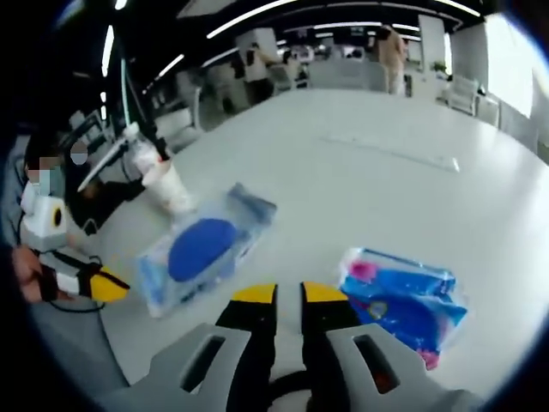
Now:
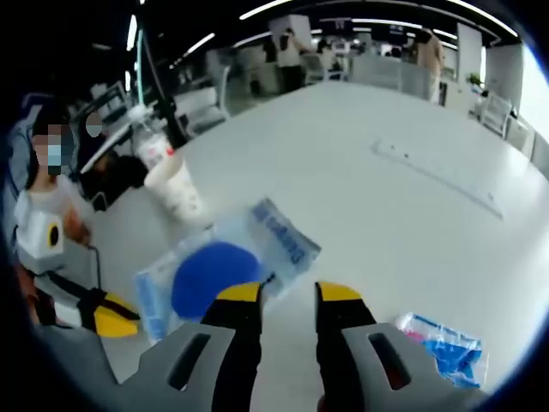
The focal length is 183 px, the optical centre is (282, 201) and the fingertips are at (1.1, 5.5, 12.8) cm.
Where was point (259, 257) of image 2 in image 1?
[234, 223]
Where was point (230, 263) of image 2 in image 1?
[213, 232]
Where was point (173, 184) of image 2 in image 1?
[166, 180]
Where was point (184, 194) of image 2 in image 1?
[174, 189]
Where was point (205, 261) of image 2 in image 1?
[194, 235]
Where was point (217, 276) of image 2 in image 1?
[204, 244]
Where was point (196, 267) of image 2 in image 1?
[188, 241]
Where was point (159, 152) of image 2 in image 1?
[152, 161]
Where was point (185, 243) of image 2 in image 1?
[177, 226]
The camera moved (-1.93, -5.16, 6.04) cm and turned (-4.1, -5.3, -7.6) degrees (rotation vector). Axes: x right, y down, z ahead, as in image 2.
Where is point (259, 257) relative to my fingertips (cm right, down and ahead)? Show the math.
Match in image 1: (234, 223)
Lens distortion: small
Without the rotation = (234, 223) rotated by (4.1, 5.3, 7.6) degrees = (250, 204)
Shift in y = 204 - 257 = -53 px
Pixels from centre = 204 - 201 = 3 px
Depth = (focal length * move down - pixels from centre * move ahead) / shift = (183 * (-5.16) - 3 * 6.04) / (-53) = (-944.28 - 18.12) / (-53) = -962.4 / (-53) = 18.2 cm
Right of the camera: about -2.4 cm
Down from the camera: about 5.8 cm
From the fingertips = (right, down, depth) - fingertips = (-2.4, 5.8, 18.2) - (1.1, 5.5, 12.8) = (-3.5, 0.3, 5.4) cm
Would the fingertips close on that exact spot? no
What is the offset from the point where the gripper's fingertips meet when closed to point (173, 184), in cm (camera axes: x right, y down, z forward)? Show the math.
Match in image 1: (166, 180)
Lens distortion: too large to triangulate
Estimated depth: about 18.9 cm
Right of the camera: about -12.9 cm
Down from the camera: about -2.1 cm
From the fingertips = (right, down, depth) - fingertips = (-12.9, -2.1, 18.9) - (1.1, 5.5, 12.8) = (-14.0, -7.6, 6.1) cm
Would the fingertips close on that exact spot? no
